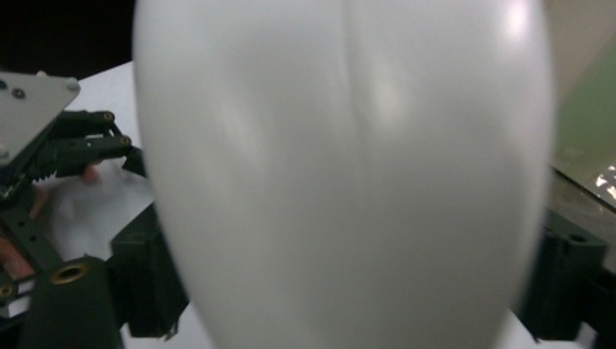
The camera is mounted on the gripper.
When the point at (130, 76) and the point at (587, 239) are compared by camera distance, the farther is the point at (130, 76).
When the point at (109, 74) and the point at (587, 167) are compared by camera distance, the farther is the point at (109, 74).
When the point at (31, 130) and the point at (146, 313) are compared by camera distance, the farther is the point at (31, 130).
Looking through the camera, the point at (138, 243) is about 6.5 cm away.
